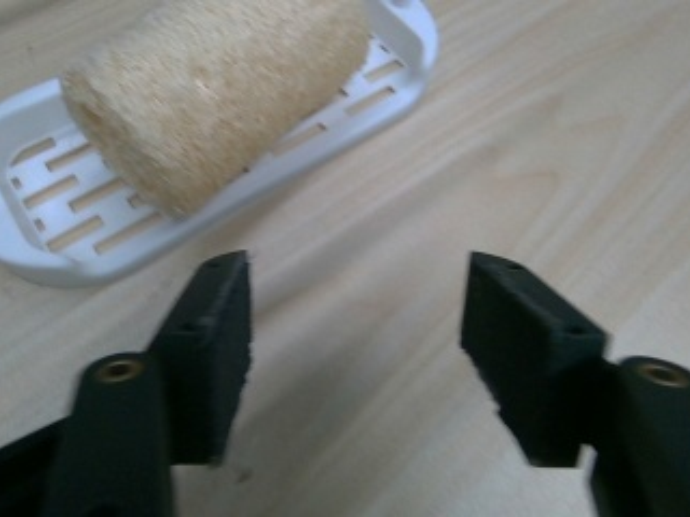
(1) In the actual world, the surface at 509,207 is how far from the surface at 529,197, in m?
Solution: 0.009 metres
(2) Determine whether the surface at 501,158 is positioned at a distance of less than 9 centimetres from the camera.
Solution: no
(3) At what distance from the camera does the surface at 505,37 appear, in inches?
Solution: 7.8 inches
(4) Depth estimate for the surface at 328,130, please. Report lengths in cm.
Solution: 16.5 centimetres
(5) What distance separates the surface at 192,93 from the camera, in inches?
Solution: 4.7 inches
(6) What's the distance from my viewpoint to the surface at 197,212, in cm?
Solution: 14.7 centimetres
